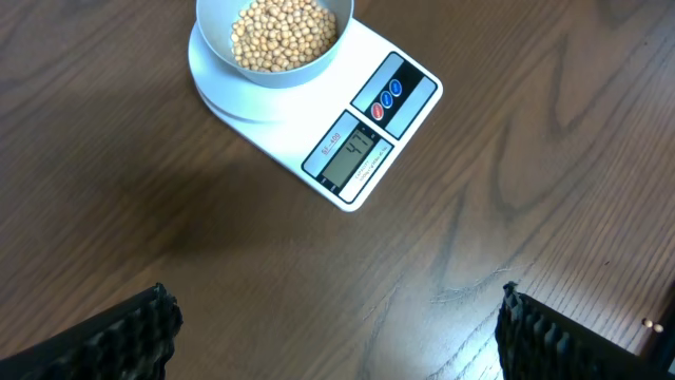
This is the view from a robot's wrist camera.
### Robot: what's my move to the pale bowl @ x=211, y=31 in my own frame, on all axes? Use a full sentence.
Measured from the fingertips in the gripper frame, the pale bowl @ x=211, y=31 lies 100 millimetres to the left, 67 millimetres up and 221 millimetres forward.

### Sideways adjustment for the tan-yellow beans @ x=282, y=31? Use a full sentence.
The horizontal offset in the image from the tool tip to the tan-yellow beans @ x=282, y=31 is 49 millimetres to the left.

### How far in front of the end effector tip, along its axis, is the tan-yellow beans @ x=282, y=31? Use a full sentence.
Only counting the approach direction, the tan-yellow beans @ x=282, y=31 are forward of the fingertip plane by 246 millimetres.

### What up/down adjustment of the end effector, in its own frame, centers it on the tan-yellow beans @ x=282, y=31? Use a full sentence.
In the gripper frame, the vertical correction needed to align with the tan-yellow beans @ x=282, y=31 is 66 millimetres up.

